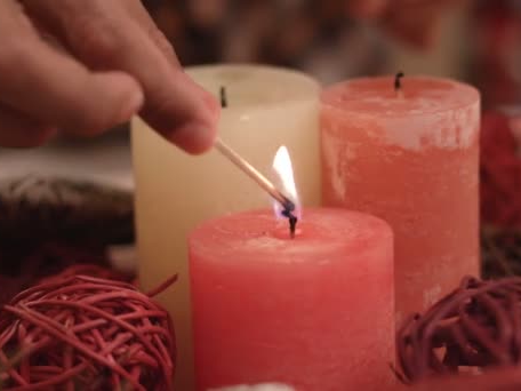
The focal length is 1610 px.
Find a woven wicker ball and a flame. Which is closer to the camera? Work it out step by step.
Woven wicker ball: pixel (505, 327), depth ≈ 52.9 cm
Flame: pixel (286, 178), depth ≈ 61.2 cm
Compare the depths: 52.9 < 61.2
Closer: woven wicker ball
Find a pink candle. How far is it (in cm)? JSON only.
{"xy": [408, 174], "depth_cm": 64.3}
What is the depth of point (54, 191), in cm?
73.4
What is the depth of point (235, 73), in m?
0.73
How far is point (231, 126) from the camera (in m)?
0.66
